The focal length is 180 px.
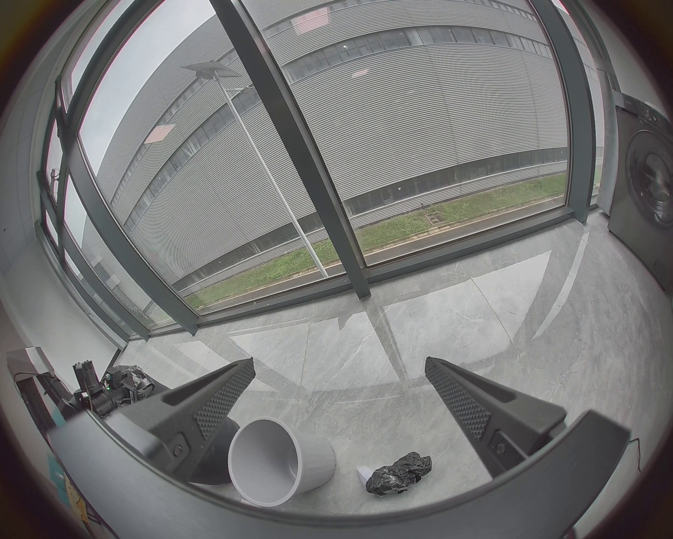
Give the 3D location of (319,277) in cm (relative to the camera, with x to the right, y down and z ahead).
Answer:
(-9.3, 3.9, 101.1)

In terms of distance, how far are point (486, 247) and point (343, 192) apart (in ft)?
2.557

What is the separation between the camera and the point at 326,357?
2.326ft

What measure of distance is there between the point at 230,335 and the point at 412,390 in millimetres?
1114

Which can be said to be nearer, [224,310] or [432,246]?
[432,246]

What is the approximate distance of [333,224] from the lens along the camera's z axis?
67.0 centimetres

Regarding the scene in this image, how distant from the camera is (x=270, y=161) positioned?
2.049 feet

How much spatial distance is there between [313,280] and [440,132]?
0.928 metres

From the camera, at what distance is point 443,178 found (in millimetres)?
630

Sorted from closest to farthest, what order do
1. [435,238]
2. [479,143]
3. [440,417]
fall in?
1. [440,417]
2. [479,143]
3. [435,238]

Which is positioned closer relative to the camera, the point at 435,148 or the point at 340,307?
the point at 435,148

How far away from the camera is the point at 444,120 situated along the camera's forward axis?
48.5cm

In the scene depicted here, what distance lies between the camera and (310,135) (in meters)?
0.527

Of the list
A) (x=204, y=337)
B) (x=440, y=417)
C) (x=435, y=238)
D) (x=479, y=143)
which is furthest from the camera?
(x=204, y=337)

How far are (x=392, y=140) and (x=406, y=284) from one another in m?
0.626

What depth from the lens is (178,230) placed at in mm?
788

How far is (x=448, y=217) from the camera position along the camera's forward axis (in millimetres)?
747

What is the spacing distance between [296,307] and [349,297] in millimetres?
327

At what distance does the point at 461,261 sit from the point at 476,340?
1.403ft

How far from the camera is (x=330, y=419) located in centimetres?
50.8

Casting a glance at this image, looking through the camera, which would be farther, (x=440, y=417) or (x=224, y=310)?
(x=224, y=310)

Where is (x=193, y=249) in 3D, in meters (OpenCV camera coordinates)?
(-0.825, -0.118, 0.873)

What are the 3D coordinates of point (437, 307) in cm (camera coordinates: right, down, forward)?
(41.8, 15.4, 67.6)
